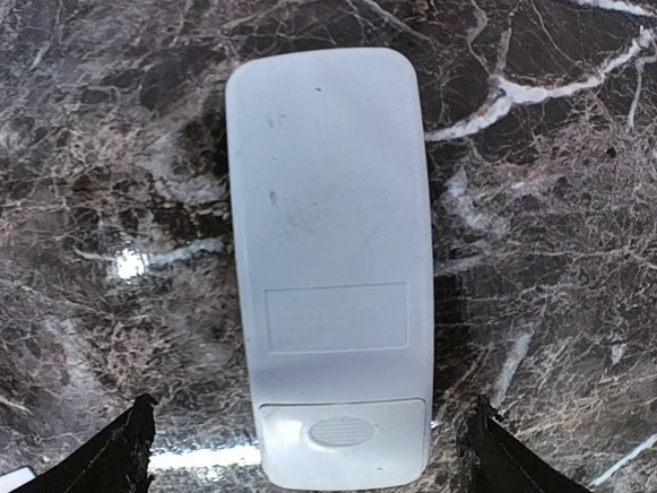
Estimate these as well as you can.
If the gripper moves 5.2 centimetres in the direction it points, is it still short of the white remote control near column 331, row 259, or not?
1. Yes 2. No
2

